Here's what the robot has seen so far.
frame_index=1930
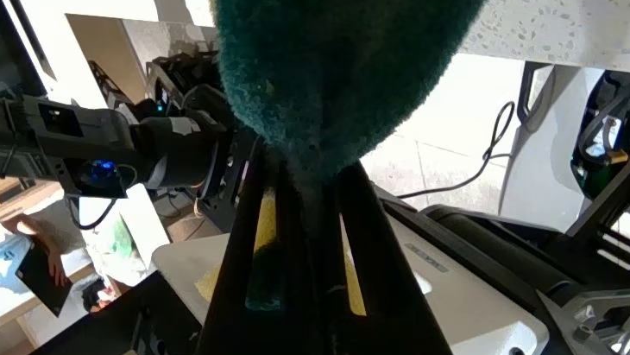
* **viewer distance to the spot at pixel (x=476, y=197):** 1308 mm
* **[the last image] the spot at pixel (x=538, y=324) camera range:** 422 mm
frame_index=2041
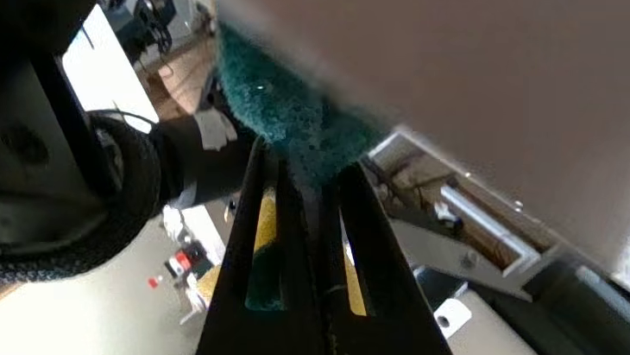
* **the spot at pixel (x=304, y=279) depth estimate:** 88 mm
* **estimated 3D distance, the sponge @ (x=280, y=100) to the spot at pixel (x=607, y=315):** 455 mm
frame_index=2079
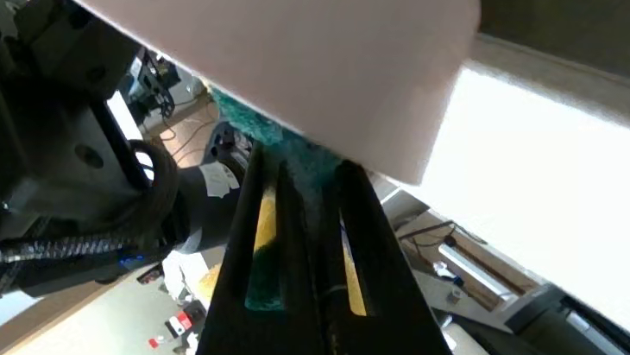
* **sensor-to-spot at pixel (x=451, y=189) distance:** 277 mm
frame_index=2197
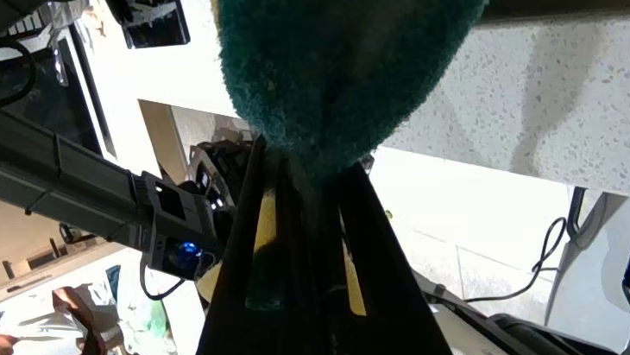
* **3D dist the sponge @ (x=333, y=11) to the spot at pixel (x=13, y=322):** 3282 mm
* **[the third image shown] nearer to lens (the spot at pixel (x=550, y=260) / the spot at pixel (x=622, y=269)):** the spot at pixel (x=622, y=269)
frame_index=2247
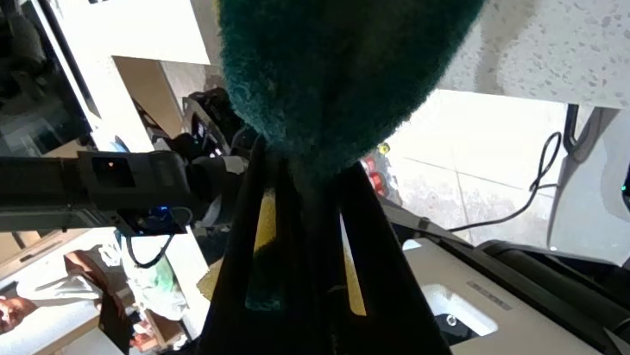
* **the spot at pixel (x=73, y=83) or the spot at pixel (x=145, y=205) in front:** the spot at pixel (x=145, y=205)
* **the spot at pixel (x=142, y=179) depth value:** 573 mm
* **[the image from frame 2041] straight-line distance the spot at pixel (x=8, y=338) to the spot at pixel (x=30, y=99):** 3951 mm
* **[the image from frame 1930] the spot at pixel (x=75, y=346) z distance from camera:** 307 mm
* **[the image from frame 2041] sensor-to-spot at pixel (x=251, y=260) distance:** 93 mm
